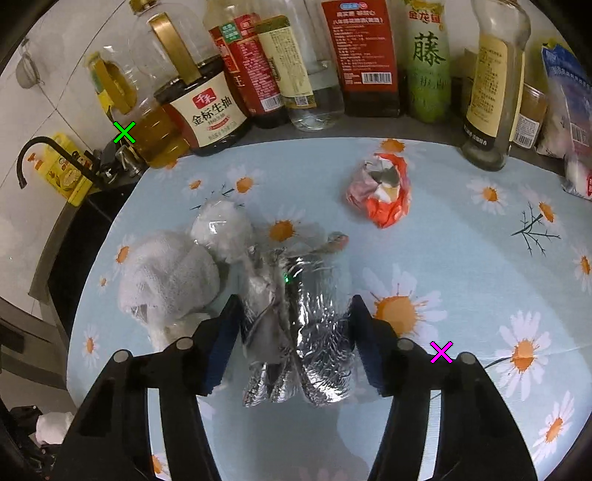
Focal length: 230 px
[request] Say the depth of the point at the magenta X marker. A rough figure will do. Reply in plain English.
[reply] The camera is 101 mm from the point at the magenta X marker.
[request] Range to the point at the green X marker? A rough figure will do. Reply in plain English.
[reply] Estimated at 251 mm.
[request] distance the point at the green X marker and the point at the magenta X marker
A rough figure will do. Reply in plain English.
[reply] roughly 451 mm
